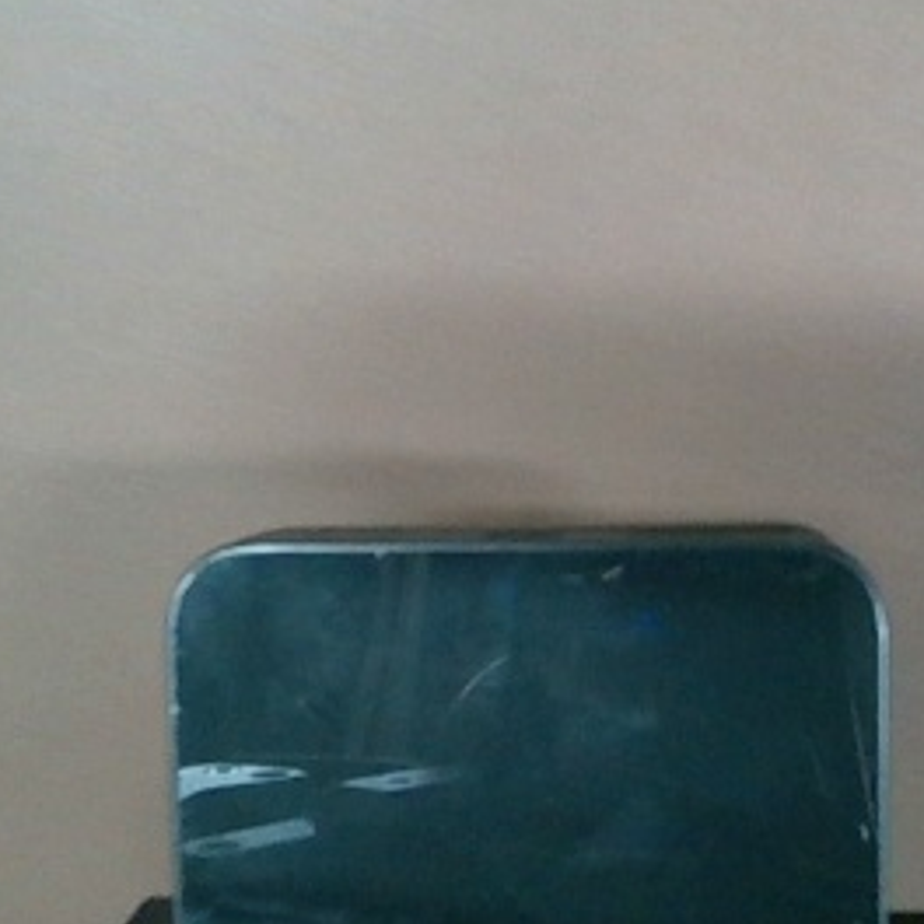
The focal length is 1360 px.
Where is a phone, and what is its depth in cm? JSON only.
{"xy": [533, 796], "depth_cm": 14.3}
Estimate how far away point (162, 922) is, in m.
0.145
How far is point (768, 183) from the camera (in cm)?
18.8
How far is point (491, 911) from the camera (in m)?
0.143
